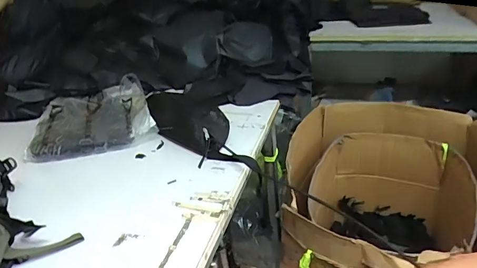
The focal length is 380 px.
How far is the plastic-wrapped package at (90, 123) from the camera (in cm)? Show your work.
Opposite edges: (24, 156), (150, 113)
Actual size ≈ 31.9 cm
Size in pixels = √((150 - 24)² + (156 - 113)²) = 133 px
Distance from the camera = focal length × actual size / size in pixels = 380 × 31.9 / 133 = 91.1 cm
